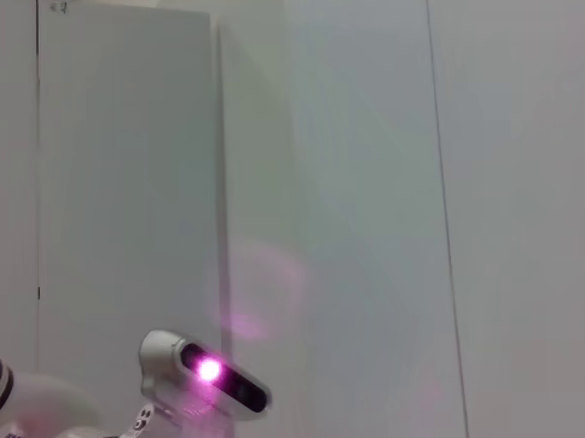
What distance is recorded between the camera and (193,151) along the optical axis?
147.8 cm

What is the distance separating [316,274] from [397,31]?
37.0cm

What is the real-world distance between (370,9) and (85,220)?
0.759 meters

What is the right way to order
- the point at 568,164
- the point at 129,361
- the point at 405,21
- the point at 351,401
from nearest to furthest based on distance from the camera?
the point at 568,164, the point at 405,21, the point at 351,401, the point at 129,361

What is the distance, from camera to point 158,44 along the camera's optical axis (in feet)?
4.899

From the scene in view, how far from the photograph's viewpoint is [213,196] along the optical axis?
1.475m

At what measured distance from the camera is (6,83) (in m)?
1.405

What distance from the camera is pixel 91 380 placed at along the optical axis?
1376mm

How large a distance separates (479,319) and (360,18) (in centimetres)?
41.1

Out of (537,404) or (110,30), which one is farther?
(110,30)

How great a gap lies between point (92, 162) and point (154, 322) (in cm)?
33.5

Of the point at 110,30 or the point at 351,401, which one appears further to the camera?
the point at 110,30

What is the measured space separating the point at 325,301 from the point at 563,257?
44.8cm

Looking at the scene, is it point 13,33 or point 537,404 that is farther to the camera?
point 13,33

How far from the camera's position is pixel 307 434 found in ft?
3.623

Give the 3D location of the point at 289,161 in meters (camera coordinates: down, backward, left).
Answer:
(-0.094, -1.175, 0.005)

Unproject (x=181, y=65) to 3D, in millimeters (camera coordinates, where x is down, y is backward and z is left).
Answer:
(-314, -1498, 226)

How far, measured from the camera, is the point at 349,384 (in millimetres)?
959

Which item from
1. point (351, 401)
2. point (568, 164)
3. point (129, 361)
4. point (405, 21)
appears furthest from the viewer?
point (129, 361)

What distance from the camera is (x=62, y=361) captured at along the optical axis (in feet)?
4.484

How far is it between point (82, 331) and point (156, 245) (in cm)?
21.2

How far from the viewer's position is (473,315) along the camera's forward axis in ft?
2.389

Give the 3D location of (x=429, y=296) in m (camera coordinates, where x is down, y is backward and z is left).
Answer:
(0.084, -0.794, -0.149)
